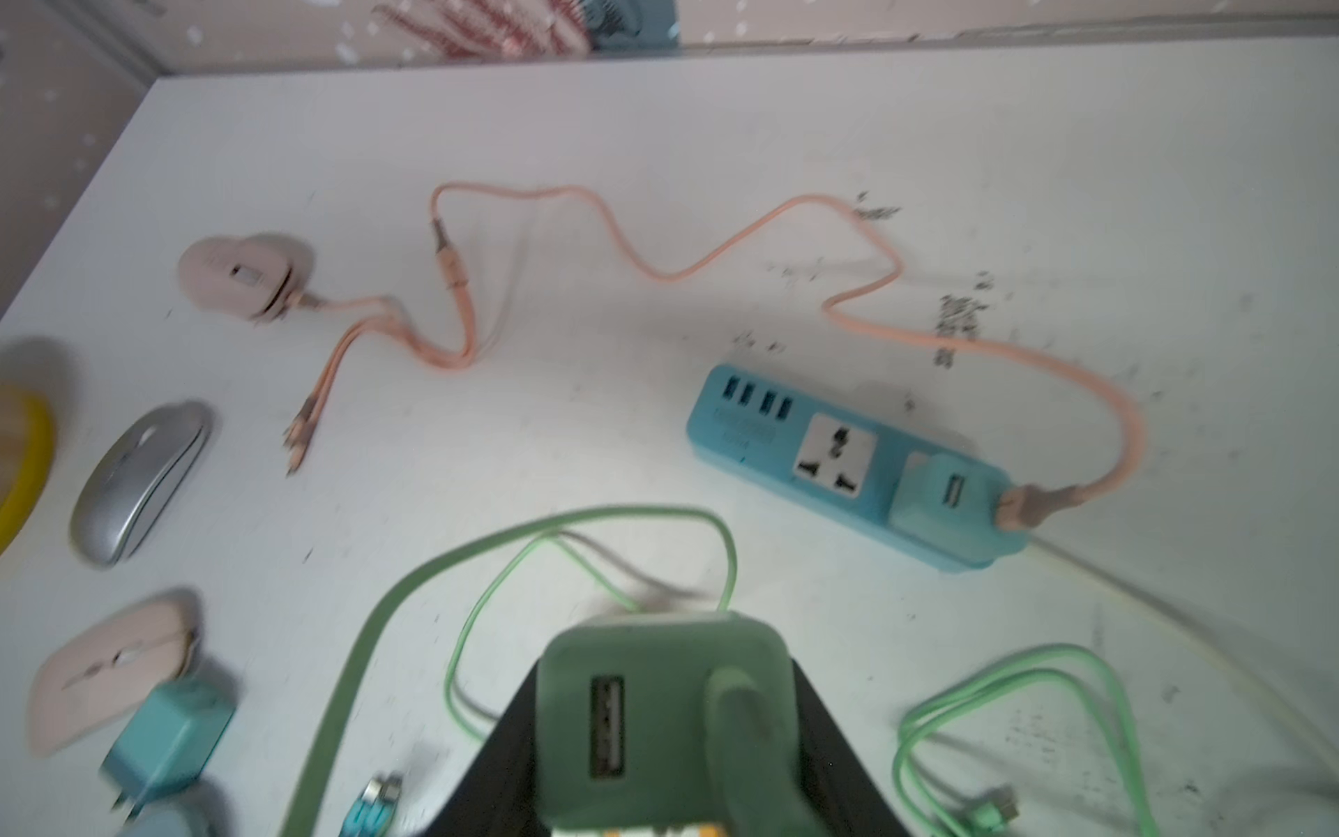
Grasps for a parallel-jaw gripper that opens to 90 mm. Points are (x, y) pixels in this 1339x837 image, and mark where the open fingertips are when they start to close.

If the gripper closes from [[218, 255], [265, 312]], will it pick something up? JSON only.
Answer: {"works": false, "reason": "finger_hits_object"}

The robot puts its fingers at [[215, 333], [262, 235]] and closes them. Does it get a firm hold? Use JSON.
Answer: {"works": true}

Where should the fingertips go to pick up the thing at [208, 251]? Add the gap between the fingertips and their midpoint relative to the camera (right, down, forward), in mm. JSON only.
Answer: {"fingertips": [[225, 327], [273, 241]], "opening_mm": 78, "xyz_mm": [-344, -100, 388]}

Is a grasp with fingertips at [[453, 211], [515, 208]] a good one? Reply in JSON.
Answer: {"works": false, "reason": "misses"}

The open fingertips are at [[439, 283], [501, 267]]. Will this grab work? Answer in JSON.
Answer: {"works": true}

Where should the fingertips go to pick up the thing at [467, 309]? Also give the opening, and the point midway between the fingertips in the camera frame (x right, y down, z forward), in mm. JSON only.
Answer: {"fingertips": [[440, 299], [499, 276]], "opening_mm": 45, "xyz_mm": [-139, -83, 332]}

